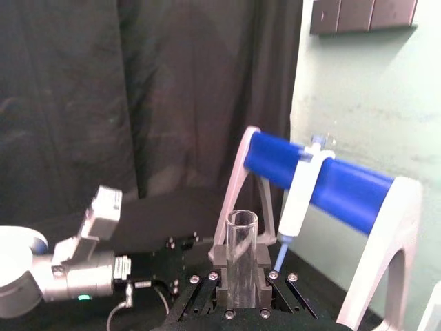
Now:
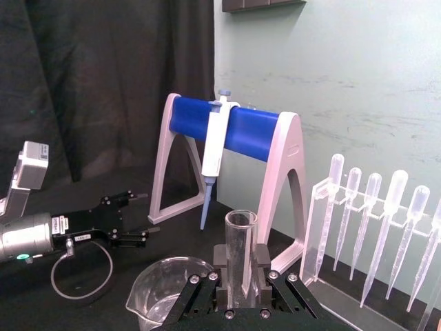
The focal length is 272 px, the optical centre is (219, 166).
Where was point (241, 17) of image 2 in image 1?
[330, 41]
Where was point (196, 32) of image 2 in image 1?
[279, 55]
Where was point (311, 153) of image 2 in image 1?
hidden
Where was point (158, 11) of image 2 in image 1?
[242, 33]
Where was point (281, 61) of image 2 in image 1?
[375, 92]
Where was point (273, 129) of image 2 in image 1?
[383, 198]
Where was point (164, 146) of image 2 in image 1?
[235, 184]
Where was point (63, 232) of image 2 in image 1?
[124, 277]
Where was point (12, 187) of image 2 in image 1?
[82, 234]
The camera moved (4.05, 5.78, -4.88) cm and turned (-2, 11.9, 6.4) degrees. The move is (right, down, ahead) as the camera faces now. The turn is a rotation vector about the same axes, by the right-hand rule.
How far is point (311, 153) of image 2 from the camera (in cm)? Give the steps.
In image 1: hidden, so can't triangulate
Depth ≈ 79.2 cm
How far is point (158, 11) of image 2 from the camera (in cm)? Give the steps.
In image 1: (242, 33)
Lens distortion: small
Without the rotation = (242, 33) rotated by (2, -11.9, -6.4) degrees = (169, 21)
Parallax in x = 169 − 158 = 11 px
Pixels from centre = 169 − 219 = -50 px
Depth = (focal length × move right − pixels from centre × move ahead) / parallax = (272 × 4.05 − (-50) × (-4.88)) / 11 = (1101.6 − 244) / 11 = 857.6 / 11 = 78.0 cm
